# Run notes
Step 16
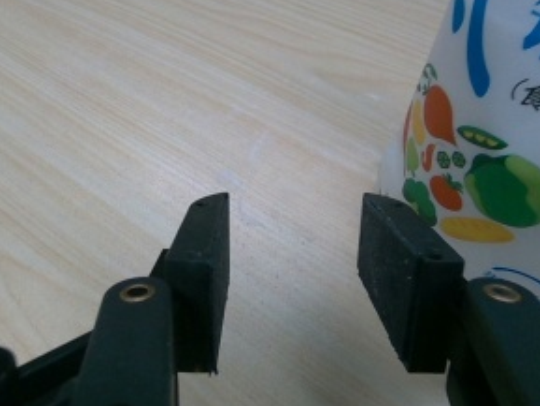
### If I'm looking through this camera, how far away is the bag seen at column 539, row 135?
About 0.083 m

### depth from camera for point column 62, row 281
About 0.152 m

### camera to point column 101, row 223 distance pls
About 0.167 m

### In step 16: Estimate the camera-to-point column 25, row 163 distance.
About 0.183 m

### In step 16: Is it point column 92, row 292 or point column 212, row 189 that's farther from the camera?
Point column 212, row 189

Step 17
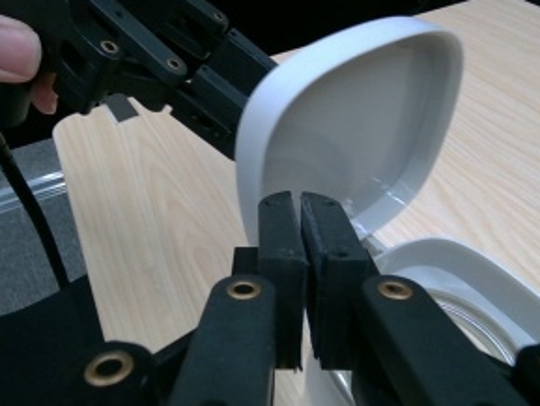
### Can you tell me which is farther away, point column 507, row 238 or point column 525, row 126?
Point column 525, row 126

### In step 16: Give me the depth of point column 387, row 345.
About 0.145 m

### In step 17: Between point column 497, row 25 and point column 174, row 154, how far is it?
About 0.420 m

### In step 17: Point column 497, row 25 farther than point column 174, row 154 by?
About 0.147 m

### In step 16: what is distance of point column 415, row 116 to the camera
About 0.116 m

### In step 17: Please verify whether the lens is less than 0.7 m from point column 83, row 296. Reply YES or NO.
YES

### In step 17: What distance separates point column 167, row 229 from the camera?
About 0.288 m

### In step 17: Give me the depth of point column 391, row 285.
About 0.073 m

